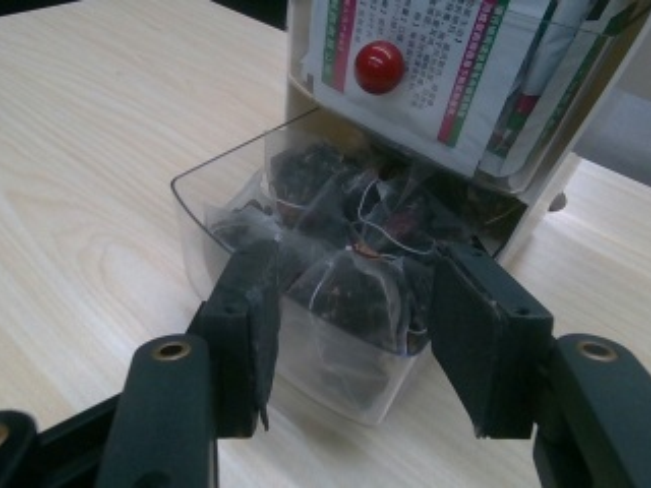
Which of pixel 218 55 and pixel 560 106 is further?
pixel 218 55

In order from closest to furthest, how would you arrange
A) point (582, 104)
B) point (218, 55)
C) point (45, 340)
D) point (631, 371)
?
point (631, 371) → point (582, 104) → point (45, 340) → point (218, 55)

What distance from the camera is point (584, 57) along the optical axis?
13.2 centimetres

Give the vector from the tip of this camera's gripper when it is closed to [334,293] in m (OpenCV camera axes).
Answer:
(-0.003, 0.013, 0.061)

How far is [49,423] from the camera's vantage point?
0.19m

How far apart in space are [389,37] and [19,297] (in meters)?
0.22

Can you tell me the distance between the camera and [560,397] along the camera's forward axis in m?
0.07

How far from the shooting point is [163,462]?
1.87 inches

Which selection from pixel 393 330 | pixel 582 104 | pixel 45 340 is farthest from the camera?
pixel 45 340

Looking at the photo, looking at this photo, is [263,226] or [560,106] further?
[263,226]

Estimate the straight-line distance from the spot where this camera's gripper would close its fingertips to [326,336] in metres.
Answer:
0.05

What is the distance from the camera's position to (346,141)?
8.94 inches

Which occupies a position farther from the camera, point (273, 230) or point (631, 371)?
point (273, 230)

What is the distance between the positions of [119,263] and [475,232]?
195 millimetres

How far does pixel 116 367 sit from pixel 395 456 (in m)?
0.14

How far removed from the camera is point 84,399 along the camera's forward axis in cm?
19.7

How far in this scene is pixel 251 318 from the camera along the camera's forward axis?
75 mm

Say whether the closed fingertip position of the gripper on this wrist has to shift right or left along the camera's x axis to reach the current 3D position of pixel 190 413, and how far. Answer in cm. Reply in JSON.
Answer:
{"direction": "left", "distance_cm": 2.3}

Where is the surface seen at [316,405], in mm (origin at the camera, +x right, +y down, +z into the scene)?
(-4, 77, 209)

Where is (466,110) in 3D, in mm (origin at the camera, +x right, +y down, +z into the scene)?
(48, -45, 151)

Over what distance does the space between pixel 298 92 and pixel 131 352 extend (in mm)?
151

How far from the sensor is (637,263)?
0.31 meters

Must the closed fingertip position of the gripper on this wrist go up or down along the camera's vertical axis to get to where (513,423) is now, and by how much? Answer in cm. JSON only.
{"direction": "down", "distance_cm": 2.4}

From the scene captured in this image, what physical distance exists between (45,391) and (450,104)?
211mm

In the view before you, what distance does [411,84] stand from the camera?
0.16 m

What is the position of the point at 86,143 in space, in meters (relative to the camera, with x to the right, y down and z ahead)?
(-0.180, -0.076, 0.326)

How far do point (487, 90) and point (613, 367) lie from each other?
106mm
